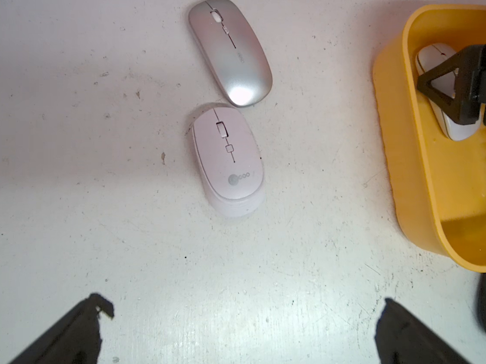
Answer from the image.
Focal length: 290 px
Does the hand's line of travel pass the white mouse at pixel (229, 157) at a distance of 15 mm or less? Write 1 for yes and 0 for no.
0
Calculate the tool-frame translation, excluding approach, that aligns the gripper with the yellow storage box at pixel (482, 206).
290 mm to the right and 117 mm down
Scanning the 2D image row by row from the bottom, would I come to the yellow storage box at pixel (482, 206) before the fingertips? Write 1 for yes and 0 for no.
0
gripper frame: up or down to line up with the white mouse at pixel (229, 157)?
down
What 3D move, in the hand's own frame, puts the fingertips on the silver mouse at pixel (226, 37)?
10 mm to the left, 55 mm up and 249 mm forward
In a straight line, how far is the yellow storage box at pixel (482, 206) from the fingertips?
about 380 mm
